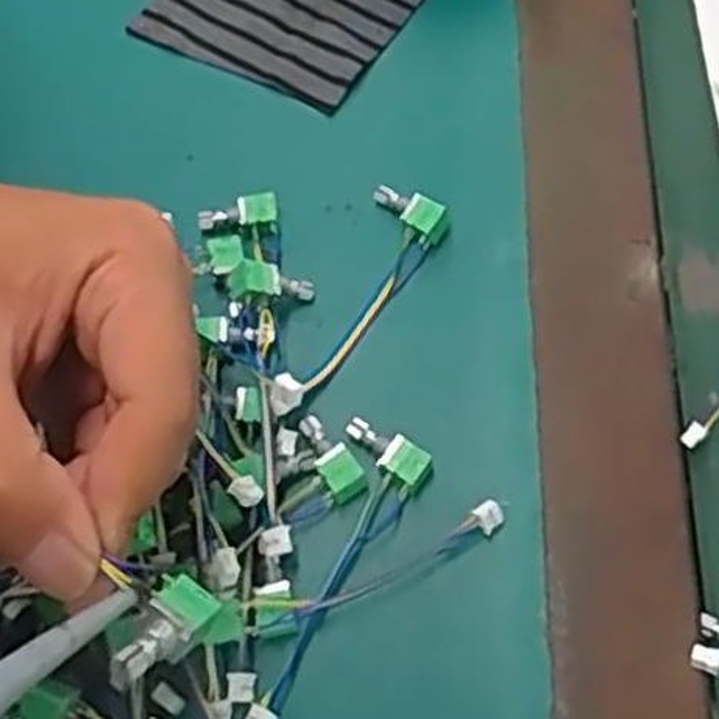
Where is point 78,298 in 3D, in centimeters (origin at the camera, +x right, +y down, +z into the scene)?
(-6.5, -1.4, 24.7)

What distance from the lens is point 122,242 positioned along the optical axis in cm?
24.9

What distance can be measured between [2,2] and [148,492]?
414 millimetres

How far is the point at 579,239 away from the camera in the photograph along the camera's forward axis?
0.379m

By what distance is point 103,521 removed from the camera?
0.235 meters

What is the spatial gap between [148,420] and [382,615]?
4.63 inches

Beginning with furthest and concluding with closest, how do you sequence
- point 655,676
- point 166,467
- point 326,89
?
point 326,89
point 655,676
point 166,467

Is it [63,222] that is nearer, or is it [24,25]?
[63,222]

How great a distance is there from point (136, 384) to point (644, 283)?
19.2 cm

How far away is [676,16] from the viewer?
16.62 inches

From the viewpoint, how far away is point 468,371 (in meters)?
0.352

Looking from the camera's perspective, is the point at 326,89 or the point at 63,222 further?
the point at 326,89

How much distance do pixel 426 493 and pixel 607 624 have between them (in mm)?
66

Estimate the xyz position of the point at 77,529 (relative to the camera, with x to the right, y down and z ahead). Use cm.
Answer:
(-6.1, 3.6, 23.1)

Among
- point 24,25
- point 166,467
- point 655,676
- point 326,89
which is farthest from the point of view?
point 24,25

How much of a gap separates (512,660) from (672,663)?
0.046m

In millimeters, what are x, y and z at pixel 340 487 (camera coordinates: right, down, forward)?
(-6, 38, 326)

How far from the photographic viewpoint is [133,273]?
0.247 metres

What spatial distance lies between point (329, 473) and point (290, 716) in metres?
0.070

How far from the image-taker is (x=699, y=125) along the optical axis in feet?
1.324

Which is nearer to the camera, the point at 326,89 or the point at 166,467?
the point at 166,467

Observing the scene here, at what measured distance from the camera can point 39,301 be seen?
24.3 cm

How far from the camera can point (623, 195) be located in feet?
1.232
